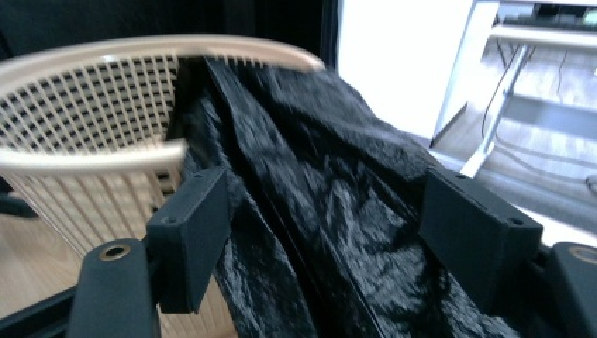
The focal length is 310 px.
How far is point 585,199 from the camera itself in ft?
4.92

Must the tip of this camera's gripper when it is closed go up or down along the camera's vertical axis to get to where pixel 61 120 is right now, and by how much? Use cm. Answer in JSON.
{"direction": "up", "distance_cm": 5.3}

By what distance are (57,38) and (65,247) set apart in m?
0.96

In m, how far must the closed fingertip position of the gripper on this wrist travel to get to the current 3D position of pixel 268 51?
0.26

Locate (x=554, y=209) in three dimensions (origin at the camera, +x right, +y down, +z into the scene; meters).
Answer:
(1.212, 0.192, 1.435)

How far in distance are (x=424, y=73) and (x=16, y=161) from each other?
1867 millimetres

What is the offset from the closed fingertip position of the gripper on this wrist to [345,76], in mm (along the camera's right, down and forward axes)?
(313, -621, 1937)

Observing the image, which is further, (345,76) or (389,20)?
(345,76)

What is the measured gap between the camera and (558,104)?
4.918 feet

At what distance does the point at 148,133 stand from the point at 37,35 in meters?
1.01

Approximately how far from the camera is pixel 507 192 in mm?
1536

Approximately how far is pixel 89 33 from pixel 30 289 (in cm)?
105.5

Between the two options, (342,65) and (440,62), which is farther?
(342,65)

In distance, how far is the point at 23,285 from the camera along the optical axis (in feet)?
1.21

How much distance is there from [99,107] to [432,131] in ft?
5.99

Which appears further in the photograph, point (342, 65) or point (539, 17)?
point (342, 65)

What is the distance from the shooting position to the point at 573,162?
1.77m

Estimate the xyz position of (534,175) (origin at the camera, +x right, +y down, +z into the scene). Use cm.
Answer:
(129.3, 3.7, 165.9)

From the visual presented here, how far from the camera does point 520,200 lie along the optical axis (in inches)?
58.40

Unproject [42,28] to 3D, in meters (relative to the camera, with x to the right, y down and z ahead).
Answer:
(-0.836, -0.459, 0.999)

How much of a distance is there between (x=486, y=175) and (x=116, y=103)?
1.80 meters

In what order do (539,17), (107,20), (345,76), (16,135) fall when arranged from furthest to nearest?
(345,76), (539,17), (107,20), (16,135)

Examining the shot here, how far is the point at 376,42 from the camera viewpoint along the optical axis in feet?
5.95

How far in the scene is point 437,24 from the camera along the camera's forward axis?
1.57 meters

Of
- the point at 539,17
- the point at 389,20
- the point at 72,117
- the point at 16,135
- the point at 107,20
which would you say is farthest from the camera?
the point at 389,20

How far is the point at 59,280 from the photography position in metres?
0.38

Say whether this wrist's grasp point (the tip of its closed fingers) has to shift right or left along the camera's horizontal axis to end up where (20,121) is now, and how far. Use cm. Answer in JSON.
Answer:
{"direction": "left", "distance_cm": 24.1}
